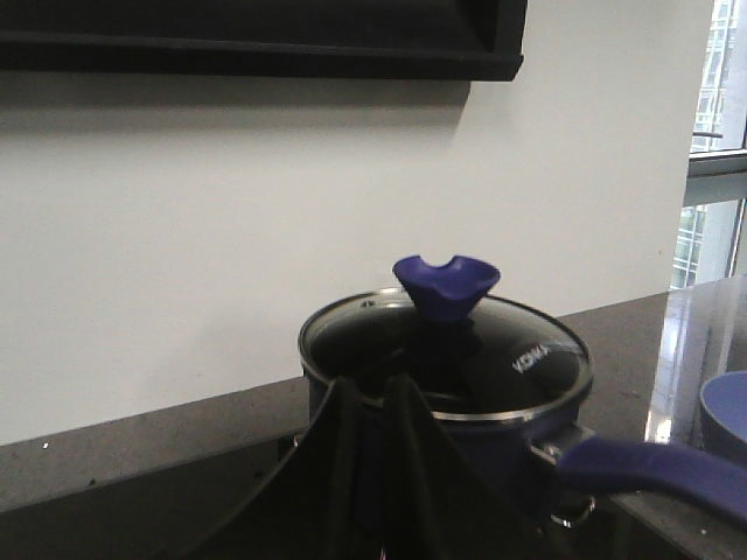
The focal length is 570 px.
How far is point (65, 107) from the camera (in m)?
0.43
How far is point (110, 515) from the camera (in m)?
0.42
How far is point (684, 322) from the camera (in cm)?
72.2
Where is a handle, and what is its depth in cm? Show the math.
Location: (445, 292)
Edges: (405, 288), (489, 288)
Apparent size = 489 - 405 = 84 px
Actual size ≈ 4.8 cm
Depth = focal length · actual size / apparent size = 570 · 4.8 / 84 = 32.6 cm
